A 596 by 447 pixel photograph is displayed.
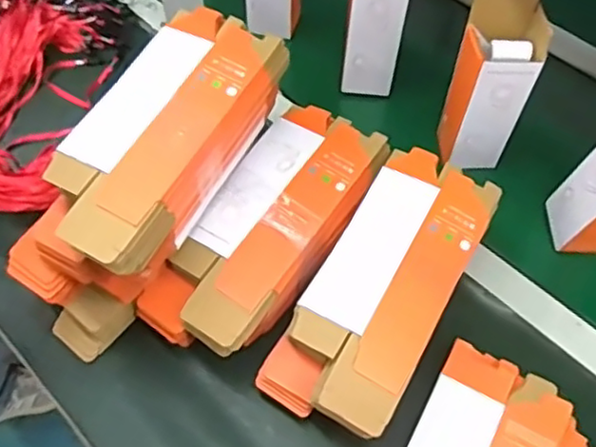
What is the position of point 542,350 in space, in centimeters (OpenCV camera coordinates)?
(23.9, 12.5, 66.6)

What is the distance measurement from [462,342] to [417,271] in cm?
9.4

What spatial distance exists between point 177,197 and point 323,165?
0.175m

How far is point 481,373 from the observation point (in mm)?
639

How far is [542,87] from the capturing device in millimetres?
919

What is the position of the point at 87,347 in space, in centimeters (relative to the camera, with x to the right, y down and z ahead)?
(-21.6, 12.7, 65.7)

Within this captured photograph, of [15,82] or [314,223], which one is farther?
[15,82]

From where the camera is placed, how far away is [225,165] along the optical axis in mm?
639

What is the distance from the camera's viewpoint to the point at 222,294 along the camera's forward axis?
24.02 inches

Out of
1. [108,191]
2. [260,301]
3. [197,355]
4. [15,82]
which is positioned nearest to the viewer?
[108,191]

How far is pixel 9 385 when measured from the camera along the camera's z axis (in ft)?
4.243

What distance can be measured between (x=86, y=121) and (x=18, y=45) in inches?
13.98

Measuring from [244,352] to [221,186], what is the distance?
6.71 inches

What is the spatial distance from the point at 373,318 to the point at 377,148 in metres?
0.190

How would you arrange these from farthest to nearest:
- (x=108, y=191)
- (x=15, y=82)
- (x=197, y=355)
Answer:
(x=15, y=82) → (x=197, y=355) → (x=108, y=191)

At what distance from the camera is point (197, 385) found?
65.8 cm

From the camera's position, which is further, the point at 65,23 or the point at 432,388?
the point at 65,23

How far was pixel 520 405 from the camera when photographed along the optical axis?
0.619 meters

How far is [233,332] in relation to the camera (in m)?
0.596

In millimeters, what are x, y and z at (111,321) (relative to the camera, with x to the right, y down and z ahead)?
(-189, 99, 647)

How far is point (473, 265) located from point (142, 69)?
16.16 inches

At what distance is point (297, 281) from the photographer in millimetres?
652

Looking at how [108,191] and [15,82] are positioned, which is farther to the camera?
[15,82]
